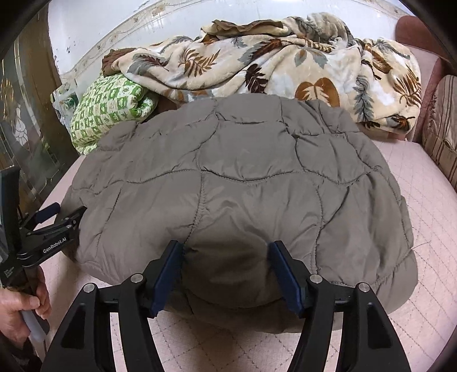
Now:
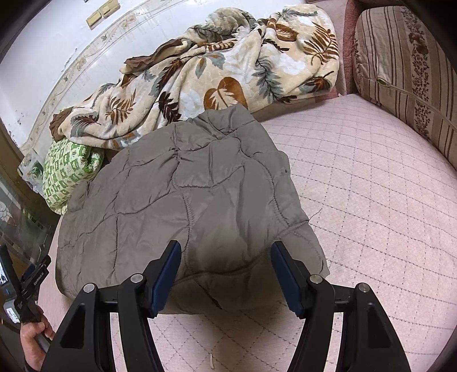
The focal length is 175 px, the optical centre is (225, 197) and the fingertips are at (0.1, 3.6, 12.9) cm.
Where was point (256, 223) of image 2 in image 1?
[392, 238]
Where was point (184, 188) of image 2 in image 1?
[312, 174]
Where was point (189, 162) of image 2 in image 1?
[312, 146]
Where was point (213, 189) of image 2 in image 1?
[341, 187]
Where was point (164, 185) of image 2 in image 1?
[289, 160]
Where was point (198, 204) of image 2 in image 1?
[330, 199]
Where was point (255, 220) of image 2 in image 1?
[392, 235]
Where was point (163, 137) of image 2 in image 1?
[266, 104]
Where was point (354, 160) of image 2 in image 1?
[422, 206]
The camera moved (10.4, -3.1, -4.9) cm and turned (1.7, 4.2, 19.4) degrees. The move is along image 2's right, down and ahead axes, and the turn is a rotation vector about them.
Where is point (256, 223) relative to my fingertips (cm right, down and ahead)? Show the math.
Match in image 1: (392, 238)
Lens distortion: too large to triangulate
Estimated depth ≈ 14.8 cm
Right of the camera = (x - centre x) * depth / focal length = (256 - 225) * 14.8 / 175 = 2.6 cm
Down from the camera = (y - centre y) * depth / focal length = (223 - 197) * 14.8 / 175 = 2.2 cm
From the fingertips = (right, down, depth) - fingertips = (2.6, 2.2, 14.8) - (0.1, 3.6, 12.9) = (2.5, -1.4, 1.9) cm
Is that point where the fingertips would close? no
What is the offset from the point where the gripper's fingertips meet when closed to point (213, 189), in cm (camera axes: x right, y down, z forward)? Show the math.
Match in image 1: (341, 187)
Lens distortion: too large to triangulate
Estimated depth ≈ 18.9 cm
Right of the camera = (x - centre x) * depth / focal length = (213 - 225) * 18.9 / 175 = -1.3 cm
Down from the camera = (y - centre y) * depth / focal length = (189 - 197) * 18.9 / 175 = -0.9 cm
From the fingertips = (right, down, depth) - fingertips = (-1.3, -0.9, 18.9) - (0.1, 3.6, 12.9) = (-1.4, -4.5, 6.0) cm
Is that point where the fingertips would close? no
